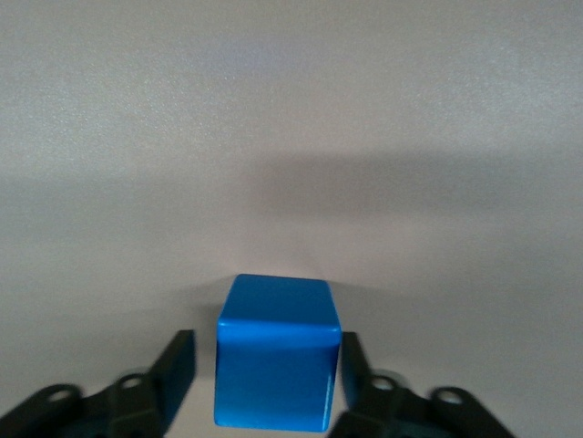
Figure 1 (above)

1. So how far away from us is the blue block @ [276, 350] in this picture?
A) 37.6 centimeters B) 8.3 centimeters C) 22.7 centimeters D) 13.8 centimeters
D)
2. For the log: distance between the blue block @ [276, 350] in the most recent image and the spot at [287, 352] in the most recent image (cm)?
0.4 centimeters
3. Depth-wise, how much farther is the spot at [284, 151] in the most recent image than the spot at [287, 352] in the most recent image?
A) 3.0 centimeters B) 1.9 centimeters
A)
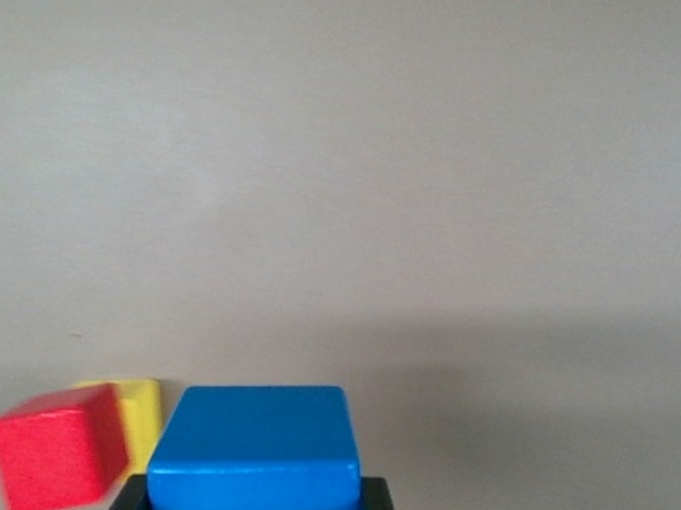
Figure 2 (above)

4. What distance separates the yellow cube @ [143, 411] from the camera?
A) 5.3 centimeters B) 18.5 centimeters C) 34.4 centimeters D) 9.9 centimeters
C)
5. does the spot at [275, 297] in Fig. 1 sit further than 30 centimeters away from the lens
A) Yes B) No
B)
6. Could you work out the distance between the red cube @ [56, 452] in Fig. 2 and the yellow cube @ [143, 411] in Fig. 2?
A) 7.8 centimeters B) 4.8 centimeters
A)
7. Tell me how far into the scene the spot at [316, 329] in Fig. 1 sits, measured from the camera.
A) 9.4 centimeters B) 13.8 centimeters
B)
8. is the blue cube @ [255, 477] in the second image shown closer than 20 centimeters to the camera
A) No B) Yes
B)
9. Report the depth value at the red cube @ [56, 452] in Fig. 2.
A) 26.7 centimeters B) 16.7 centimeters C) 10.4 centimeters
A)
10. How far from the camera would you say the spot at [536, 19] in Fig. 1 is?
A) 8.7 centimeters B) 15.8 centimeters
B)
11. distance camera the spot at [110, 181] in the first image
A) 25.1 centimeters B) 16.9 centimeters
B)
